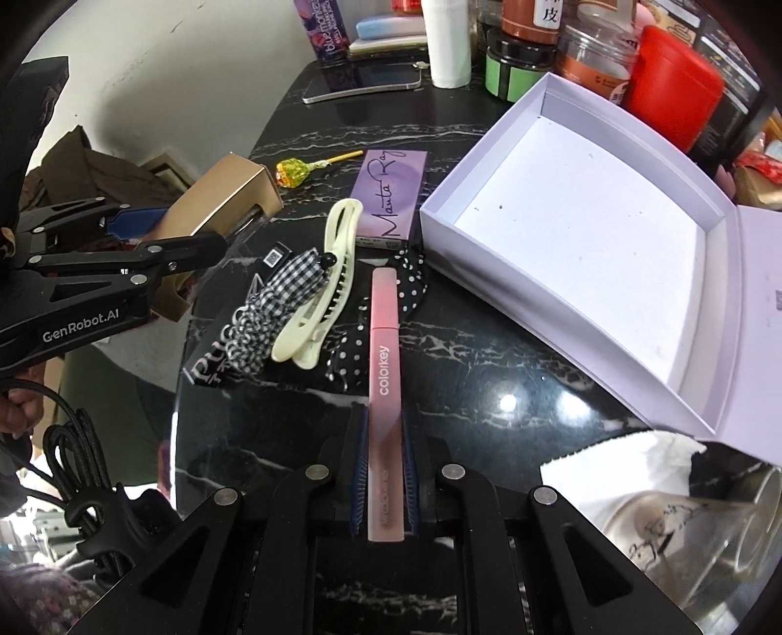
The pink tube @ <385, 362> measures 12 millimeters across.
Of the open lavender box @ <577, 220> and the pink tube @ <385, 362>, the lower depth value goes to the pink tube.
